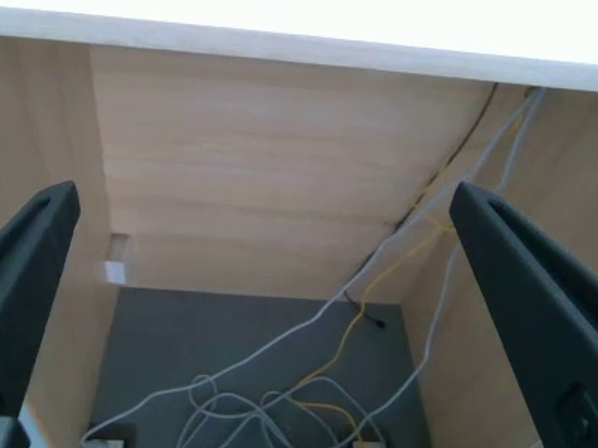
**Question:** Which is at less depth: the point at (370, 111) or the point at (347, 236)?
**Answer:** The point at (370, 111).

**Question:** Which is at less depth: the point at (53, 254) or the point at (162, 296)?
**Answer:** The point at (53, 254).

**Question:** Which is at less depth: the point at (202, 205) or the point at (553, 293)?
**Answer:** The point at (553, 293).

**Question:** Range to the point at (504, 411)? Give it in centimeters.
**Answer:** 91.1 cm.

